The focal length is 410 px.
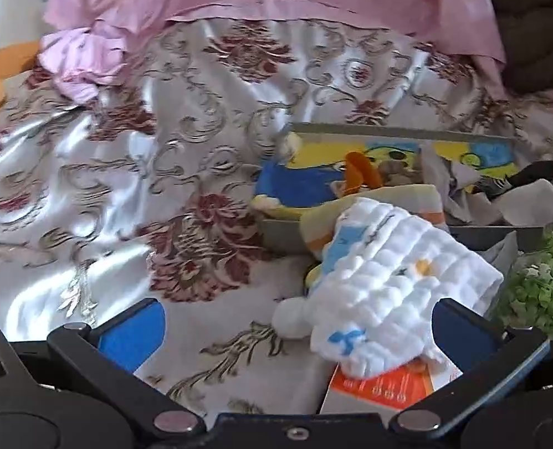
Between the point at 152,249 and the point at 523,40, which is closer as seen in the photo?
the point at 152,249

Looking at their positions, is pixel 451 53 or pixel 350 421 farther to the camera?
pixel 451 53

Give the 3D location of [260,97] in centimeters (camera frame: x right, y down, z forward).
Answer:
(-2.6, -19.3, 61.3)

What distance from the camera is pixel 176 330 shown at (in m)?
0.29

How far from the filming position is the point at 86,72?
0.67m

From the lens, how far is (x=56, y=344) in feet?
0.27

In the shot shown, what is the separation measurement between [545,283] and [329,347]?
180 mm

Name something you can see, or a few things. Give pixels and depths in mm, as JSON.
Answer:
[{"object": "white quilted cloth", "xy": [394, 275], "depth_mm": 248}]

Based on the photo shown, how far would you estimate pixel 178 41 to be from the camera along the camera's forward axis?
2.358 ft

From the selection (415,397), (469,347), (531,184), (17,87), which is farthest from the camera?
(17,87)

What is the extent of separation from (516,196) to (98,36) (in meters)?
0.84

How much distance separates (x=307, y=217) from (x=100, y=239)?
6.97 inches

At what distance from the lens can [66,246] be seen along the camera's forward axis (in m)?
0.28

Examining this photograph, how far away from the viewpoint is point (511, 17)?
0.69 meters

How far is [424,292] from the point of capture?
0.23 m

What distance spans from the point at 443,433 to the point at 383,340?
0.16 meters

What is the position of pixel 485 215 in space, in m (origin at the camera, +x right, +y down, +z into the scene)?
(0.210, -0.007, 0.380)

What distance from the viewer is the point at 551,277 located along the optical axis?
26.5 centimetres
